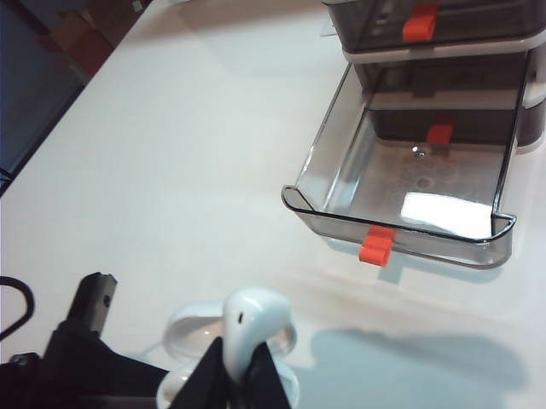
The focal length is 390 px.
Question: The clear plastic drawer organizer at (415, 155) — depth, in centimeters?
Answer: 33.8

